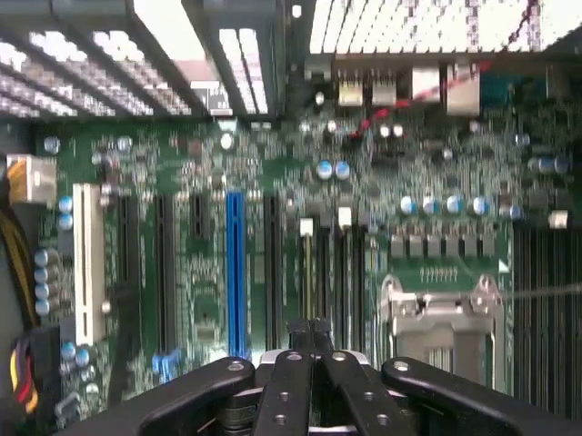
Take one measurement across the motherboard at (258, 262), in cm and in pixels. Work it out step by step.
Real span ≈ 27.2 cm
Edges: (35, 275), (511, 248)
Apparent span = sqrt((511 - 35)^2 + (275 - 248)^2) = 477 px
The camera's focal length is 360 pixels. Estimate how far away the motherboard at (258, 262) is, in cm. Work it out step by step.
Depth = focal length * real span / apparent span = 360 * 27.2 / 477 = 20.5 cm
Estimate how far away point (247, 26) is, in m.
0.108
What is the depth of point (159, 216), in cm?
19.9
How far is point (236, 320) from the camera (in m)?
0.198
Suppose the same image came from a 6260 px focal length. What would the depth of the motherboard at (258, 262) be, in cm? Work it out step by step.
Depth = focal length * real span / apparent span = 6260 * 27.2 / 477 = 357.0 cm
